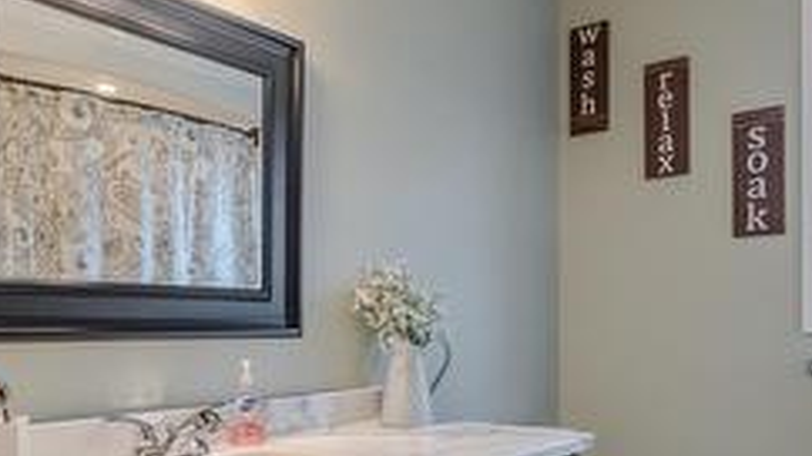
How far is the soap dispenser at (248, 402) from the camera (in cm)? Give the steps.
Edge pixels: (246, 358), (246, 446)
Real span: about 18.8 cm
Span in the image = 446 - 358 = 88 px
Focal length: about 740 px
Depth = focal length * real span / span in the image = 740 * 18.8 / 88 = 158.1 cm
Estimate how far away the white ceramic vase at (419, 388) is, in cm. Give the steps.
Edge pixels: (408, 339), (408, 429)
Real span: about 22.5 cm
Span in the image = 429 - 339 = 90 px
Depth = focal length * real span / span in the image = 740 * 22.5 / 90 = 185.0 cm
